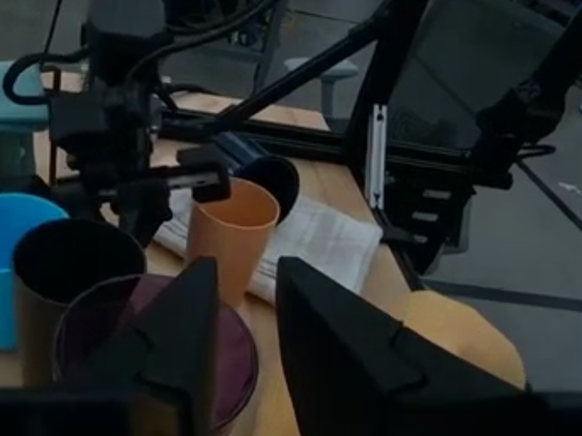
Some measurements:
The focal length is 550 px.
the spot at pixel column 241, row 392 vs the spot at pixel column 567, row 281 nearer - The spot at pixel column 241, row 392.
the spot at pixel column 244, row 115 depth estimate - 3 feet.
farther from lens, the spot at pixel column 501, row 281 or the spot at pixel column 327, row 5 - The spot at pixel column 327, row 5.
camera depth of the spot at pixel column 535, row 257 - 9 feet.
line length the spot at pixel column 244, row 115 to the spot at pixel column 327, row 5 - 14 feet.
